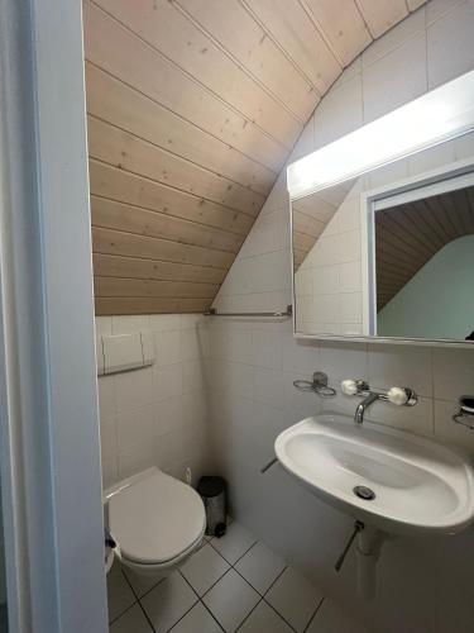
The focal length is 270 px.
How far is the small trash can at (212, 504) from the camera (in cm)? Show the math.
Opposite edges: (211, 474), (214, 536)
True span ~ 37.5 cm
Span in the image = sqrt((214 - 211)**2 + (536 - 474)**2) = 62 px
Distance from the camera = focal length * true span / span in the image = 270 * 37.5 / 62 = 163.3 cm
